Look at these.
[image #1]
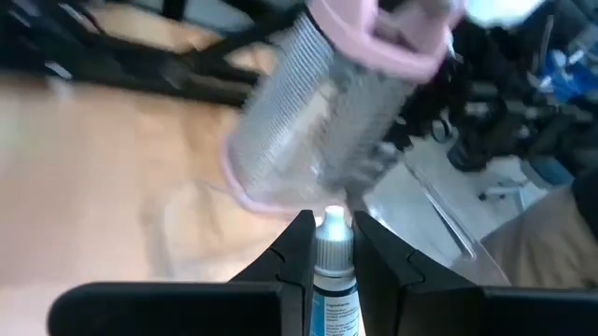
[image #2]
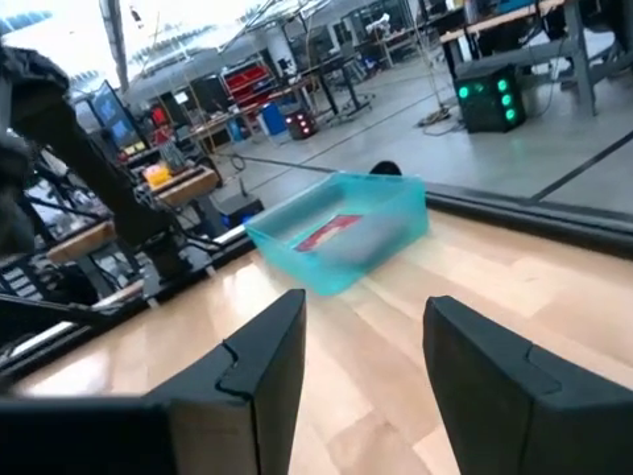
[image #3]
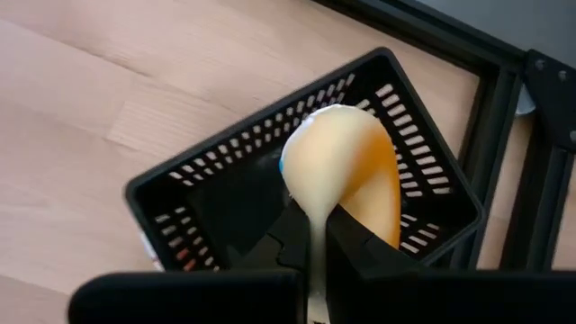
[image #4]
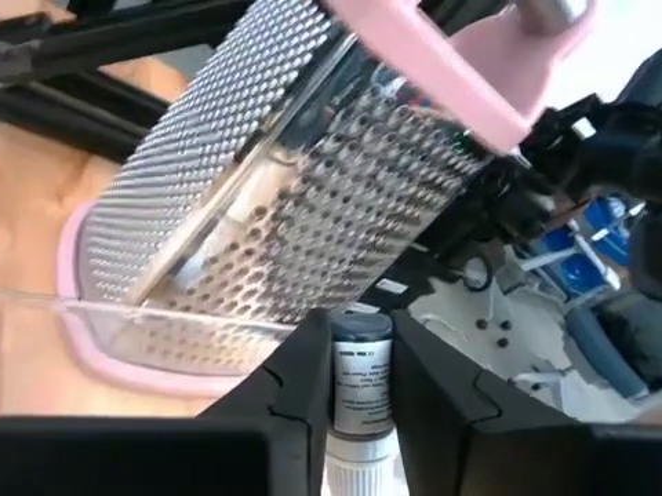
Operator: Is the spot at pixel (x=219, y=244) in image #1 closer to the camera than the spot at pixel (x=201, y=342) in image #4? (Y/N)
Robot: N.
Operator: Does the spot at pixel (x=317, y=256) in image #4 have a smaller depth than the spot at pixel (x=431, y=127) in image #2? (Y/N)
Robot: Y.
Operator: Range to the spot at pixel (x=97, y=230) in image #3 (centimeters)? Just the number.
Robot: 17.6
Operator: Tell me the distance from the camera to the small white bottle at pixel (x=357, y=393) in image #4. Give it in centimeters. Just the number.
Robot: 8.9
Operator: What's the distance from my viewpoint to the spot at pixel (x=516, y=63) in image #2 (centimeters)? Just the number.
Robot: 318.5
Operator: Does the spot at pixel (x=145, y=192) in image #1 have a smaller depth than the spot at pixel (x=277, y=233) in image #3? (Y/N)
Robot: N.
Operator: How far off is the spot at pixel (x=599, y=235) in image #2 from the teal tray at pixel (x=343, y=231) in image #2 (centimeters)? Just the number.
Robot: 25.0
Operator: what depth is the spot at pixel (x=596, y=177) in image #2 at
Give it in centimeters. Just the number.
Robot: 218.4
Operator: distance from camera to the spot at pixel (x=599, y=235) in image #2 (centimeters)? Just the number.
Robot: 37.1
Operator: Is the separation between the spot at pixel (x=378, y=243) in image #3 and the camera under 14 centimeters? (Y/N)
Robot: Y.
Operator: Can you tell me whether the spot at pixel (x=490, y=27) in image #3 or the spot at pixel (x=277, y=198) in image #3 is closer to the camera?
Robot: spot at pixel (x=277, y=198) in image #3
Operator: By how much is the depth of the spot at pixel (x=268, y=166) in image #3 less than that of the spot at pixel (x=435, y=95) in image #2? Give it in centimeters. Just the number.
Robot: 500.2
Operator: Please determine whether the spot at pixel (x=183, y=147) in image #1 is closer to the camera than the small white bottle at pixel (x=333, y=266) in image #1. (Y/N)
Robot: N.
